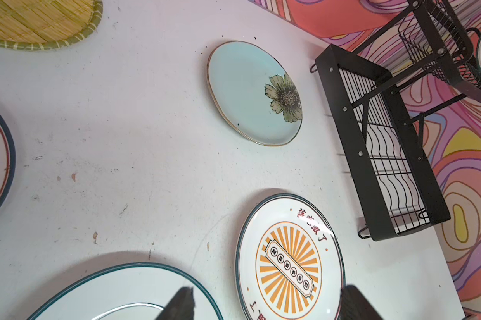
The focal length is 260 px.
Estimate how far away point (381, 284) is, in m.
0.49
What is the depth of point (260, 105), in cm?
47.4
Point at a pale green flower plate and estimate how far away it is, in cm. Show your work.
Location: (251, 86)
Edge pixels: (219, 46), (289, 141)
Apparent size = √((289 - 219)² + (141 - 46)²) = 118 px
True size ≈ 19.7 cm
Depth = focal length × true size / apparent size = 260 × 19.7 / 118 = 43.4 cm
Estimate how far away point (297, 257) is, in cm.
39.6
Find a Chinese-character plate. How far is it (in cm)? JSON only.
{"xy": [290, 278], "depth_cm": 37.5}
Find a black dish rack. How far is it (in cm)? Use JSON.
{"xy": [398, 191], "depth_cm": 62.1}
